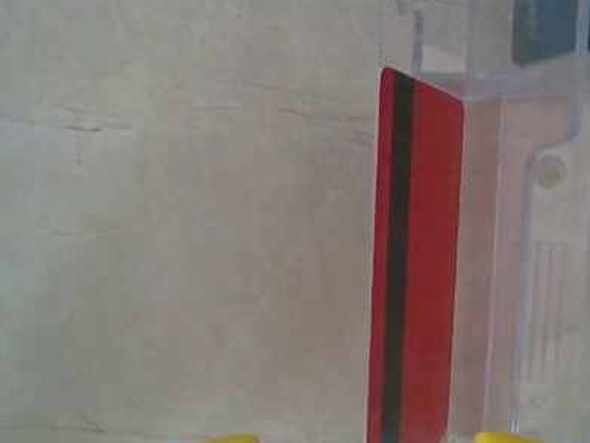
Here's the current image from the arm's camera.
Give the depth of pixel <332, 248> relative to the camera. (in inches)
~6 in

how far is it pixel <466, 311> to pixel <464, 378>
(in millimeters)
~18 mm

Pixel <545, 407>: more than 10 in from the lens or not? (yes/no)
no

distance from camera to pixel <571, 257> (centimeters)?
~15 cm

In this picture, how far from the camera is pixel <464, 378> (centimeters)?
~15 cm

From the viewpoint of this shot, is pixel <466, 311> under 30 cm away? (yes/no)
yes

